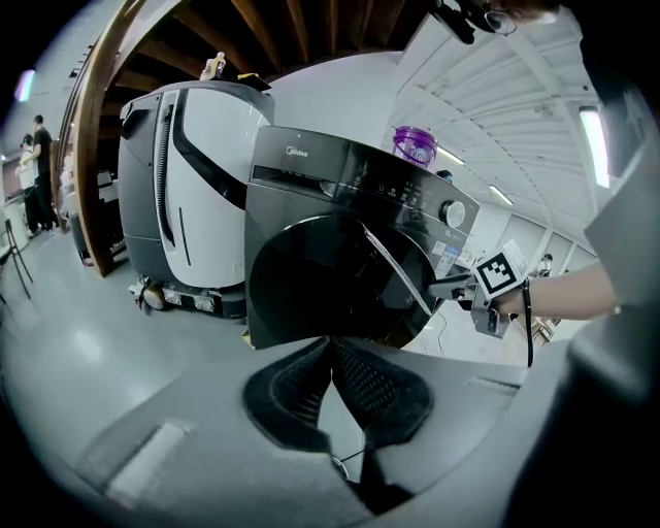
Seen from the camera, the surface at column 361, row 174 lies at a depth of two hundred eighty-nine millimetres.
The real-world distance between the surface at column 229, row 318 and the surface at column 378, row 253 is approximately seven hundred eighty-four millimetres.
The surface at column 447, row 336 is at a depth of one thousand four hundred eighty-six millimetres.
